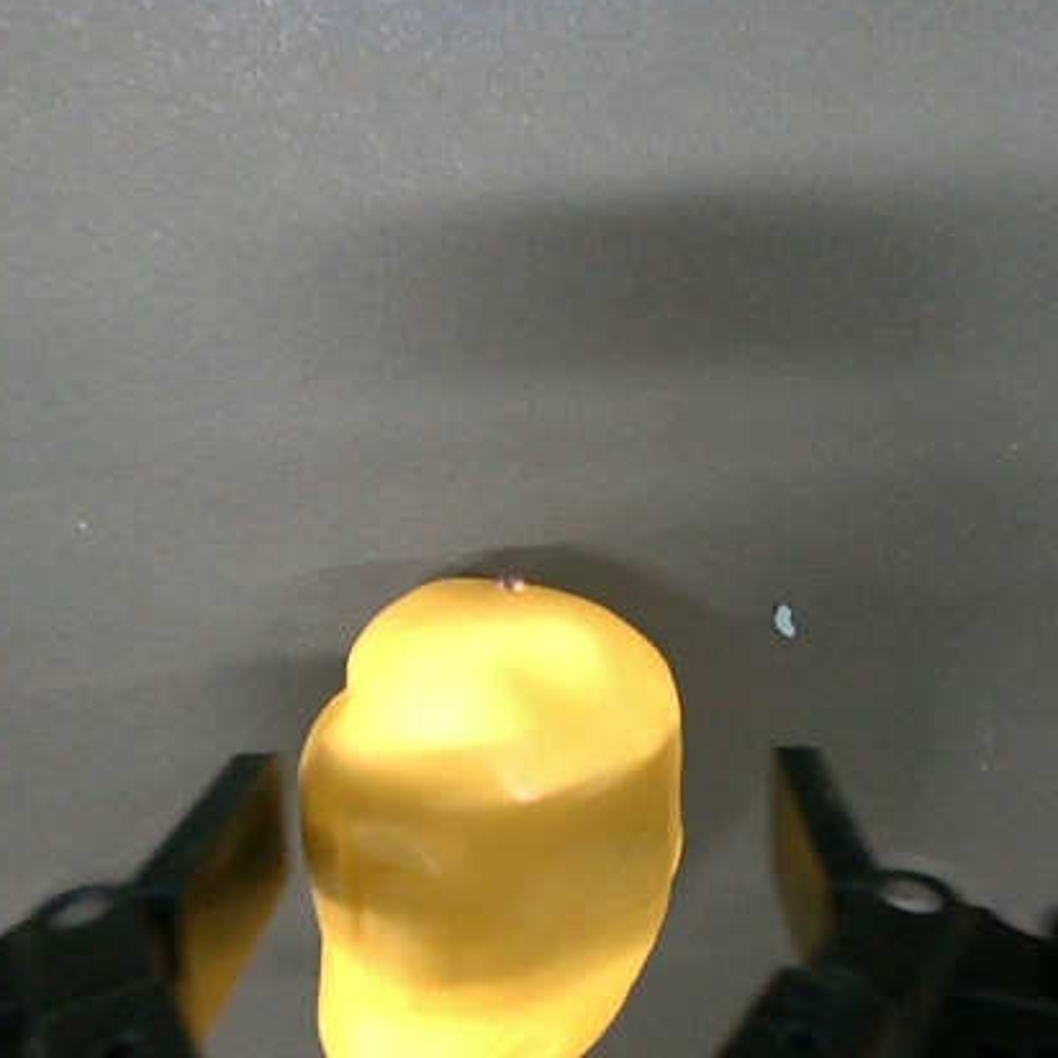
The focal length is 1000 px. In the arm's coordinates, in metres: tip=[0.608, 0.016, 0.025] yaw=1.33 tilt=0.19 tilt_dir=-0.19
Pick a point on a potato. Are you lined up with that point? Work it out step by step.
Potato: pixel (496, 812)
Spot straight below the gripper: (531, 829)
Gap right in the picture ≈ -0.003 m
Gap up in the picture ≈ 0.023 m
Picture right, in the arm's axes = (cos(yaw), sin(yaw)) = (cos(1.33), sin(1.33)) = (0.238, 0.971)
Picture up, in the arm's axes = (-sin(yaw), cos(yaw)) = (-0.971, 0.238)
Move = gap right * picture right + gap up * picture up = -0.003 * (0.238, 0.971) + 0.023 * (-0.971, 0.238) = (-0.023, 0.003) m
Target = tip + move = (0.608, 0.016) + (-0.023, 0.003) = (0.585, 0.019) m
Length of the move = sqrt((-0.023)^2 + 0.003^2) = 0.023 m
Lined up (within 0.02 m)? 0.023 >= 0.02, so no
